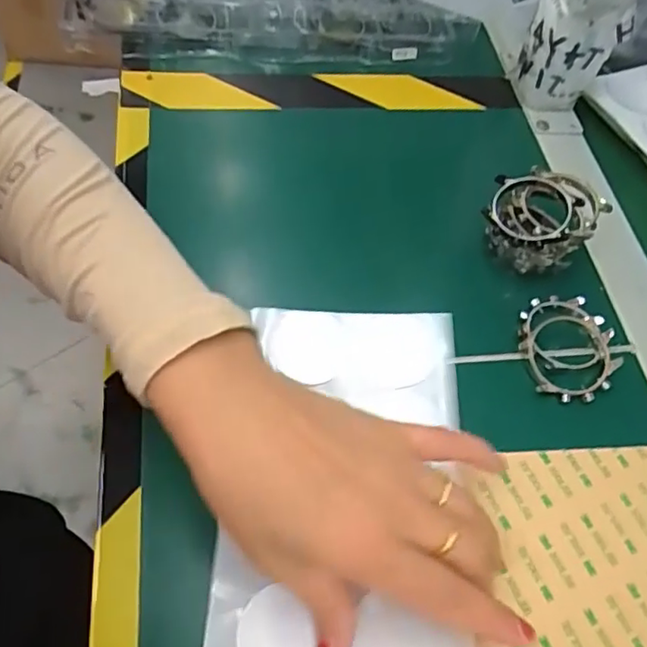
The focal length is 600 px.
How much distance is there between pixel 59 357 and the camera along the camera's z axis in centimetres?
111.2

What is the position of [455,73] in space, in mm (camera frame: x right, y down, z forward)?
(109, -206, 496)

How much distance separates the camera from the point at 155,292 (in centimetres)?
24.0

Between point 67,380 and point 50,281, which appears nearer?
point 50,281

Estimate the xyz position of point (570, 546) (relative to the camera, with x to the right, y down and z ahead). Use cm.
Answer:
(12.0, 10.8, 29.0)

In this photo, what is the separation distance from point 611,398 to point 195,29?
1.266 feet

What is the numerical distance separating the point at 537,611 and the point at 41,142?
30.1cm

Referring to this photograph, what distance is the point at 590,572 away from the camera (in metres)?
0.28

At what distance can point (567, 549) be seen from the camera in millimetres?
289

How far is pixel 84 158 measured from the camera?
270 mm

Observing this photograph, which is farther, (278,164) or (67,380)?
(67,380)

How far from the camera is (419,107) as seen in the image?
1.509 ft

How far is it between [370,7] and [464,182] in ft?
0.53

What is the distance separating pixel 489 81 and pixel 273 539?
42.5cm

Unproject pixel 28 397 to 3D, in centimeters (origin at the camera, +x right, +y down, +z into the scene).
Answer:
(-53.2, 13.3, 108.0)

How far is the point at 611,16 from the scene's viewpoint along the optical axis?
409 mm

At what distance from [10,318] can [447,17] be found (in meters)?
0.97

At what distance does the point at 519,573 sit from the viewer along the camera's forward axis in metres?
0.28

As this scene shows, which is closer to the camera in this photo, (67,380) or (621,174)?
(621,174)

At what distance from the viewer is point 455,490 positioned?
245 mm

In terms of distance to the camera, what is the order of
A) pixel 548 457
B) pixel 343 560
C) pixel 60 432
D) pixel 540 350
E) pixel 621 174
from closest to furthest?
pixel 343 560 → pixel 548 457 → pixel 540 350 → pixel 621 174 → pixel 60 432

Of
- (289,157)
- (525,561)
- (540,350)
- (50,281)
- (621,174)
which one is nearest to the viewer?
(50,281)

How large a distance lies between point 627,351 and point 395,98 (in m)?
0.25
